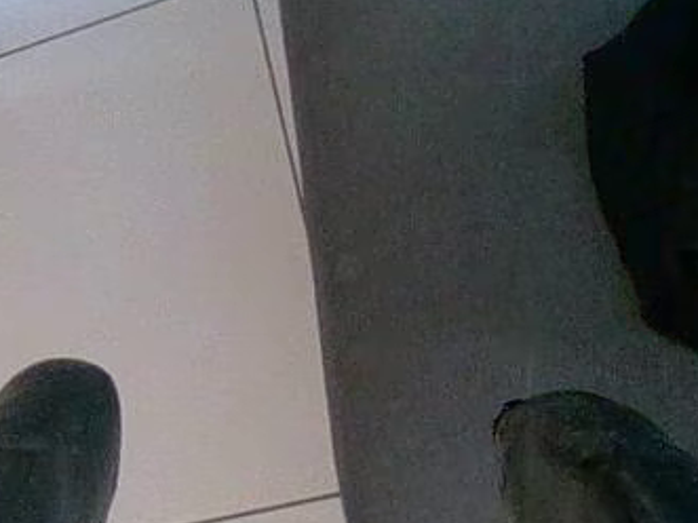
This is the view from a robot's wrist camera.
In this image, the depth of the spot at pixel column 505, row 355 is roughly 39.0 cm.
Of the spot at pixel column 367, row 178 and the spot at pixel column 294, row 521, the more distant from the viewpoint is the spot at pixel column 294, row 521.
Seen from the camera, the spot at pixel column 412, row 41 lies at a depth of 44.8 cm.
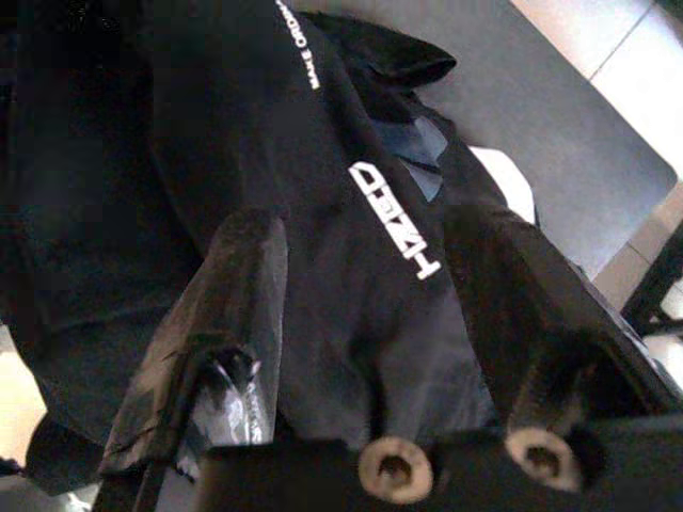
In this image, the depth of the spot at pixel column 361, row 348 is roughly 23.6 cm.
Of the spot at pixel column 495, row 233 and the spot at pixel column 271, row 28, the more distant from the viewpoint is the spot at pixel column 271, row 28.
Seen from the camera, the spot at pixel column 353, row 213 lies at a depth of 25.6 cm.
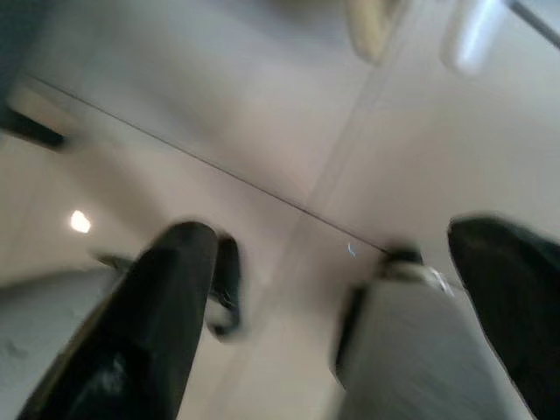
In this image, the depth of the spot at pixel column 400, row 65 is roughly 60.7 cm.
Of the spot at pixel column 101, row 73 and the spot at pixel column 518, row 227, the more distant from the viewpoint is the spot at pixel column 101, row 73.
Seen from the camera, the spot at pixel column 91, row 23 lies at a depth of 87.3 cm.
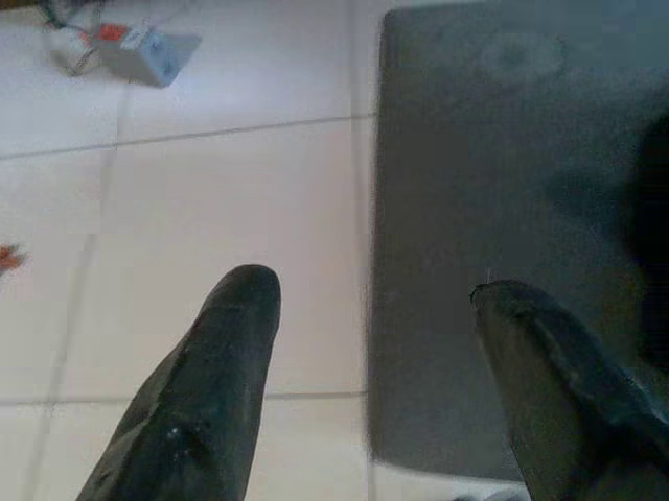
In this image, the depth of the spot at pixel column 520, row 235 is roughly 36.3 cm.
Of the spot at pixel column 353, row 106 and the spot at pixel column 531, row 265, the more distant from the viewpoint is the spot at pixel column 353, row 106.
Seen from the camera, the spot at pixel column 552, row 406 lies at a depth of 6.6 cm.
